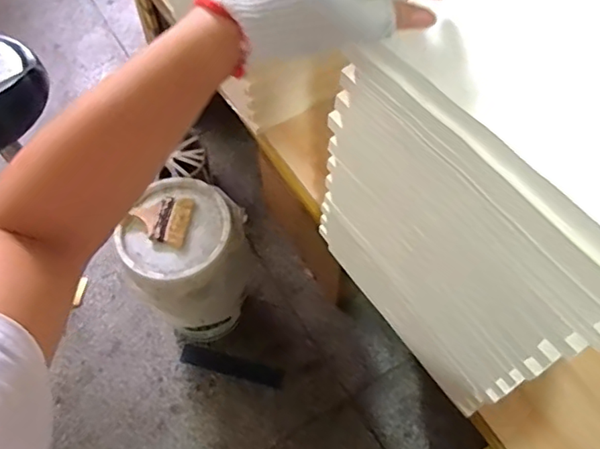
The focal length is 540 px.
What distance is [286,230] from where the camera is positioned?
162.6cm

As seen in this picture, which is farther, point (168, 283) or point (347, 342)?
point (347, 342)

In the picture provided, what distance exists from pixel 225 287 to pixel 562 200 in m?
0.906

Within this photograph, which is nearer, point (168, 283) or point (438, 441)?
point (168, 283)

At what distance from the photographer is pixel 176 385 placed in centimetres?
142.2

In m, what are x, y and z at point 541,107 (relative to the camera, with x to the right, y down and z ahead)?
(0.166, -0.080, 0.370)

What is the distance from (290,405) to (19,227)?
117.5 cm

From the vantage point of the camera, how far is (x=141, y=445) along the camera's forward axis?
4.496 ft

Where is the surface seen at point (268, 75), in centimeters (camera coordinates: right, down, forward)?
(-4.1, -19.5, 70.1)

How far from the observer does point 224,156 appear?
5.790ft

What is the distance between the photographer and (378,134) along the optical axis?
1.482ft

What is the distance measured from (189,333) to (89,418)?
32.8 cm

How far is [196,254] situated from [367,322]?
1.994 feet

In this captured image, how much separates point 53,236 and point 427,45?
28.2 centimetres

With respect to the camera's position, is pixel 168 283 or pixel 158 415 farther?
pixel 158 415

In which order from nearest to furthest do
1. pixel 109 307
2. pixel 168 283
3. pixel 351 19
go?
pixel 351 19 < pixel 168 283 < pixel 109 307

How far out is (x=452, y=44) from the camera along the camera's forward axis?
0.382m

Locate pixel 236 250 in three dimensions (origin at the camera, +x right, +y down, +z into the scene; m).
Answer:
(-0.134, 0.054, 1.125)

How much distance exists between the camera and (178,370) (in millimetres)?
1438

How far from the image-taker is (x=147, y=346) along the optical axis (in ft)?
4.814

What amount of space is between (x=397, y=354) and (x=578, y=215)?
1.196m

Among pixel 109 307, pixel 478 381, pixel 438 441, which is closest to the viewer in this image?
pixel 478 381

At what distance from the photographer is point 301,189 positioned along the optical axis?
81.9cm
